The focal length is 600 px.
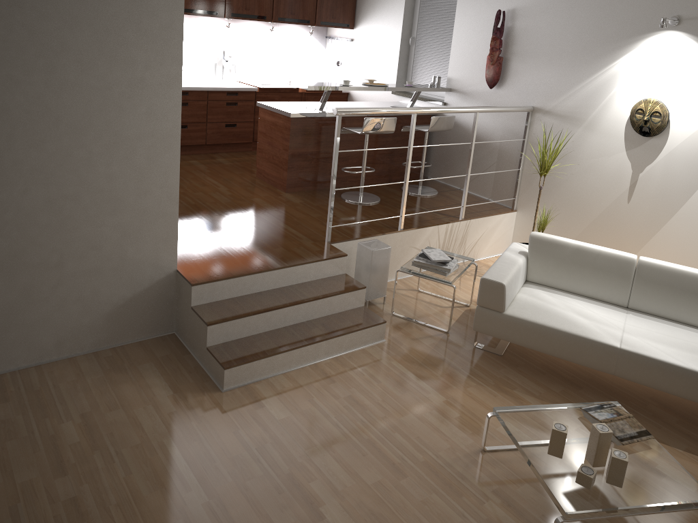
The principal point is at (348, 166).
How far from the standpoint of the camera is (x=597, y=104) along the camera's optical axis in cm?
521

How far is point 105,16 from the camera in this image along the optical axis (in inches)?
129

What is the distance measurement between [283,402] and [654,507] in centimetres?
187

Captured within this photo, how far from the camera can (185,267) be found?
12.9 feet

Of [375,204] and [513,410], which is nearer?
[513,410]

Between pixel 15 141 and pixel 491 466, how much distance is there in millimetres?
2984

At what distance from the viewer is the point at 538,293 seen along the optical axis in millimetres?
4185

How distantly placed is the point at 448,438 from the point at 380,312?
142cm

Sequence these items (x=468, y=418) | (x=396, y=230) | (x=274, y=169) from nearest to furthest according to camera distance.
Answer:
(x=468, y=418)
(x=396, y=230)
(x=274, y=169)

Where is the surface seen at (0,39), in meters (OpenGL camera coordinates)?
(-1.75, 0.64, -3.00)

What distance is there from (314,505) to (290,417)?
2.02 feet

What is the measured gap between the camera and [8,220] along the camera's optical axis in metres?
3.22

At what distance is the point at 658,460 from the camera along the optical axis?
9.23 feet

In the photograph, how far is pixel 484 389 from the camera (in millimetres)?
3683

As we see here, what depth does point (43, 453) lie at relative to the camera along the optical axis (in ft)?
9.28

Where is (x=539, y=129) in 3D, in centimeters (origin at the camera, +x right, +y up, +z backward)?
(182, 35, -570)

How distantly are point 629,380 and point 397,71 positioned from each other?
4.57 m

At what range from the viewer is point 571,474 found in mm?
2665

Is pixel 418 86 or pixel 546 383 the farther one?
pixel 418 86

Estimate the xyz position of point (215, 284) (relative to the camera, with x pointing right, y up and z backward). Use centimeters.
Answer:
(-85, -76, -380)

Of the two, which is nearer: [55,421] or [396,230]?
[55,421]

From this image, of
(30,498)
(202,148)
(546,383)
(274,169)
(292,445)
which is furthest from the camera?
(202,148)

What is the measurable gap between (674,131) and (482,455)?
304 centimetres
